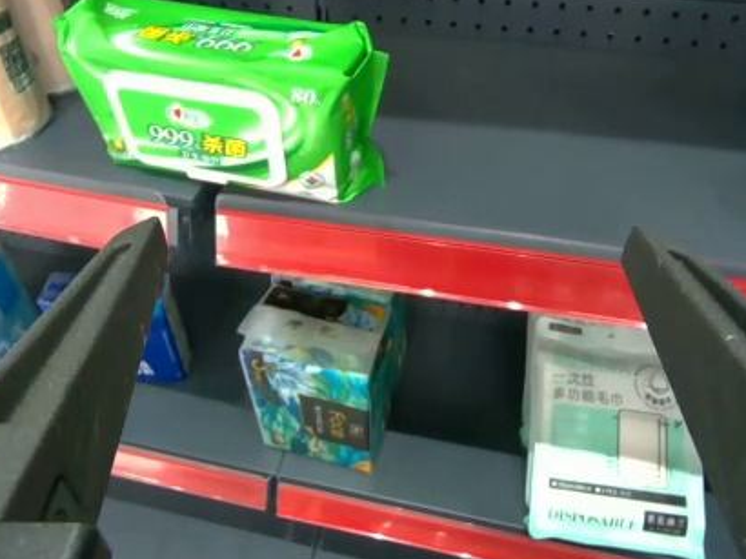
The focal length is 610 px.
Based on the photo, the length of the green wipes pack is estimated at 19.2 cm.
Edge to edge, the green wipes pack spans 10.8 cm.
